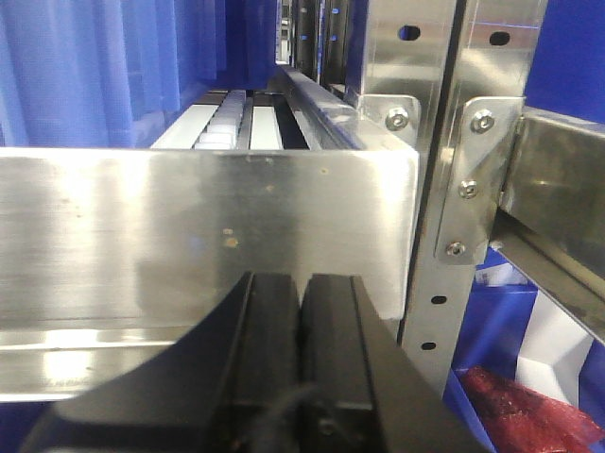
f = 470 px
By my estimate, the point at [446, 289] is 35.8 centimetres from the camera.
The point at [509, 125] lies at a distance from the point at [446, 289] of about 13.3 centimetres.
The segment joining the point at [489, 36] and the point at [463, 291] has a length of 18.8 centimetres.
